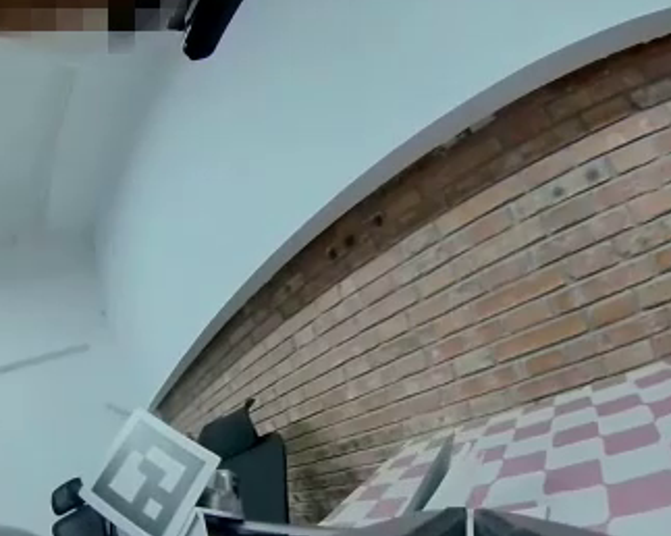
distance from camera to the point at (302,456)? Give it in cm. No need to be exact. Number only.
121
depth from camera for the point at (591,225)
Give it in cm. No need to be exact. Number only.
53
In this photo, does the point at (584,466) lie less than 20 cm from the point the shot was taken from? Answer yes or no.
No.
